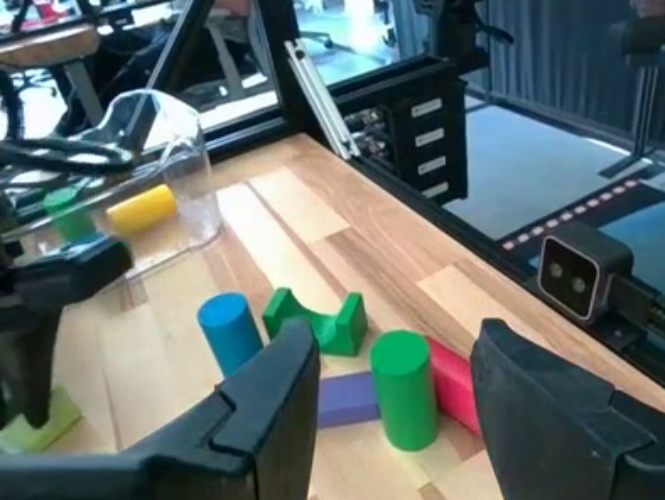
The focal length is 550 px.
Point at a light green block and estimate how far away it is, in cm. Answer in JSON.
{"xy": [17, 440], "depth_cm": 33.6}
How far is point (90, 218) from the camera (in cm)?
46.4
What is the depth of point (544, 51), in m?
2.280
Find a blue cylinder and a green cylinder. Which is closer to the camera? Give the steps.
Blue cylinder: pixel (227, 321), depth ≈ 30.3 cm
Green cylinder: pixel (402, 382), depth ≈ 25.5 cm
Comparison: 25.5 < 30.3
Answer: green cylinder
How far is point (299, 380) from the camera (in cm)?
7.8
